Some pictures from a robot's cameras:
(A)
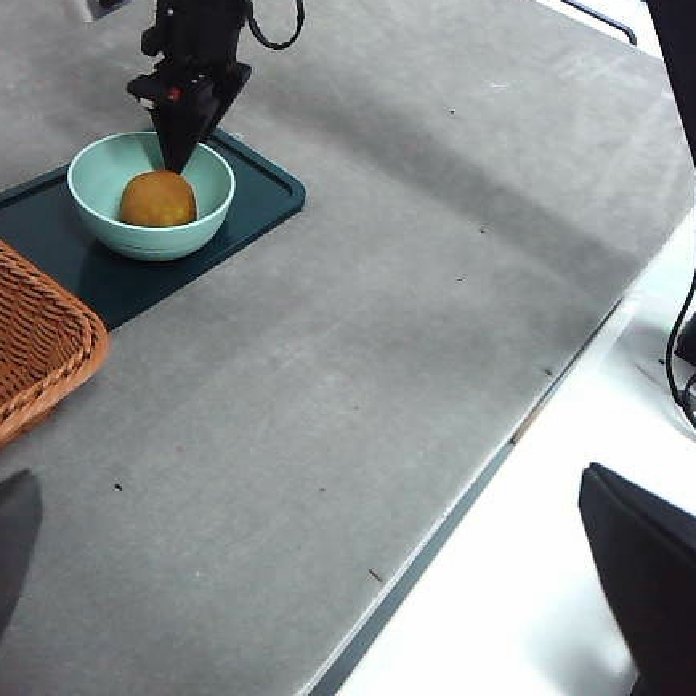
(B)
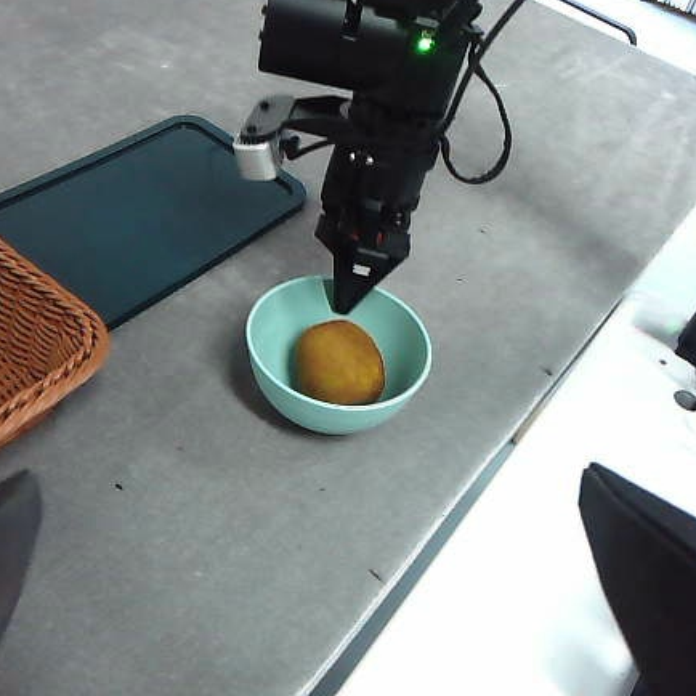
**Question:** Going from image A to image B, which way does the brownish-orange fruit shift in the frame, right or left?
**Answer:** Right.

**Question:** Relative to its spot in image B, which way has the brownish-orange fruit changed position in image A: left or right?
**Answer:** Left.

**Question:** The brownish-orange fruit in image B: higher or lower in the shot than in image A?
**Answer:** Lower.

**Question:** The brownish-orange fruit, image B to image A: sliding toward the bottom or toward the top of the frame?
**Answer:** Toward the top.

